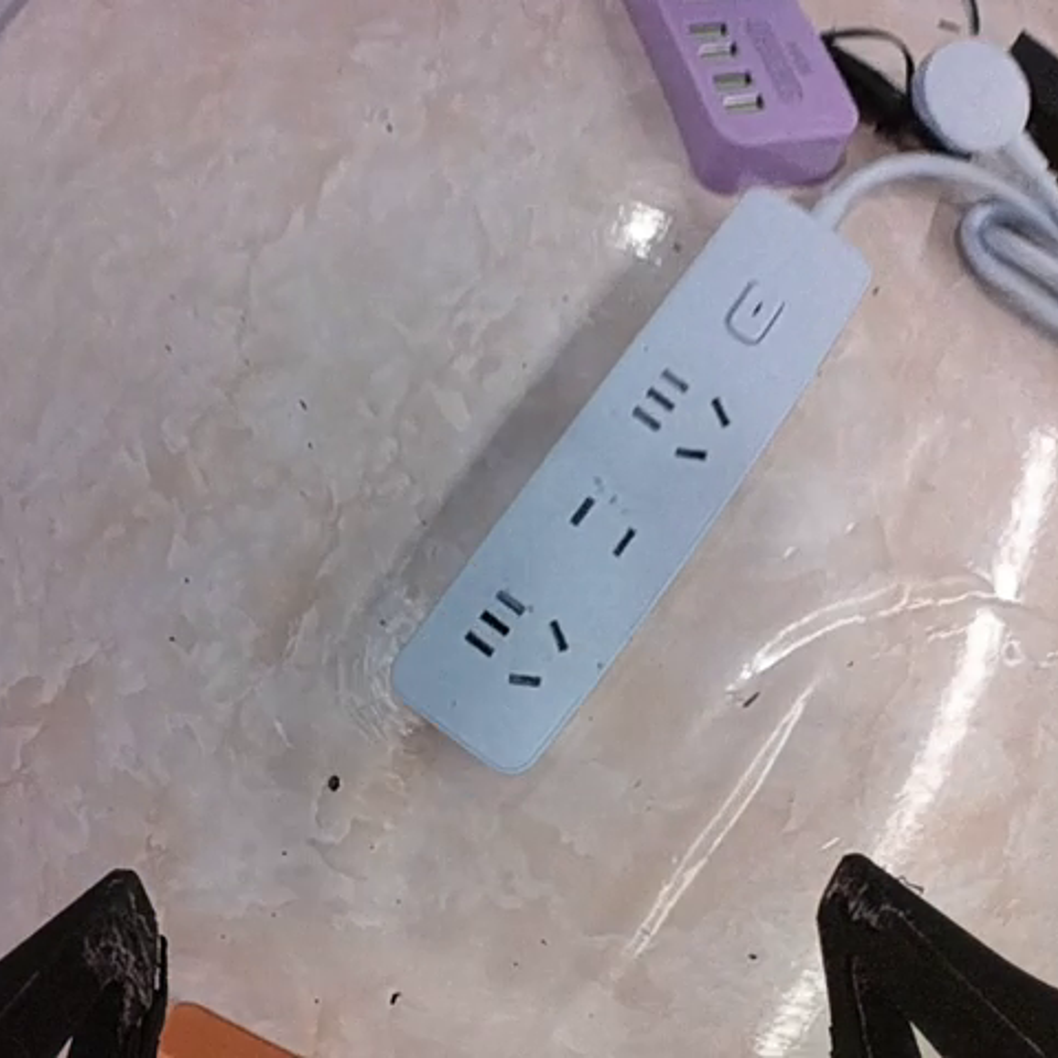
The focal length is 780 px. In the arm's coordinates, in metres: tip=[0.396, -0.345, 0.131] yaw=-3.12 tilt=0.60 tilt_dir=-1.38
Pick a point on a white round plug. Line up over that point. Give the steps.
White round plug: pixel (968, 89)
Going straight down, the gripper lands at: (534, 767)
Gap right in the image: about 0.149 m
Gap up in the image: about 0.195 m
Image right, in the arm's axes = (cos(yaw), sin(yaw)) = (cos(-3.12), sin(-3.12)) = (-1.000, -0.022)
Image up, in the arm's axes = (-sin(yaw), cos(yaw)) = (0.022, -1.000)
Move = gap right * image right + gap up * image up = 0.149 * (-1.000, -0.022) + 0.195 * (0.022, -1.000) = (-0.145, -0.198) m
Goal = tip + move = (0.396, -0.345) + (-0.145, -0.198) = (0.251, -0.543) m
Length of the move = sqrt((-0.145)^2 + (-0.198)^2) = 0.245 m
Lined up before moving (within 0.02 m)? 0.245 >= 0.02, so no
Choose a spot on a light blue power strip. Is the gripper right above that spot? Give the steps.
Light blue power strip: pixel (642, 472)
Going straight down, the gripper lands at: (534, 767)
Gap right in the image: about 0.031 m
Gap up in the image: about 0.076 m
Image right, in the arm's axes = (cos(yaw), sin(yaw)) = (cos(-3.12), sin(-3.12)) = (-1.000, -0.022)
Image up, in the arm's axes = (-sin(yaw), cos(yaw)) = (0.022, -1.000)
Move = gap right * image right + gap up * image up = 0.031 * (-1.000, -0.022) + 0.076 * (0.022, -1.000) = (-0.029, -0.077) m
Goal = tip + move = (0.396, -0.345) + (-0.029, -0.077) = (0.367, -0.422) m
Length of the move = sqrt((-0.029)^2 + (-0.077)^2) = 0.082 m
Lined up (within 0.02 m)? 0.082 >= 0.02, so no
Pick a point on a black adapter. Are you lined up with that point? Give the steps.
Black adapter: pixel (1056, 102)
Going straight down, the gripper lands at: (534, 767)
Gap right in the image: about 0.200 m
Gap up in the image: about 0.209 m
Image right, in the arm's axes = (cos(yaw), sin(yaw)) = (cos(-3.12), sin(-3.12)) = (-1.000, -0.022)
Image up, in the arm's axes = (-sin(yaw), cos(yaw)) = (0.022, -1.000)
Move = gap right * image right + gap up * image up = 0.200 * (-1.000, -0.022) + 0.209 * (0.022, -1.000) = (-0.195, -0.213) m
Goal = tip + move = (0.396, -0.345) + (-0.195, -0.213) = (0.201, -0.558) m
Length of the move = sqrt((-0.195)^2 + (-0.213)^2) = 0.289 m
Lined up (within 0.02 m)? 0.289 >= 0.02, so no
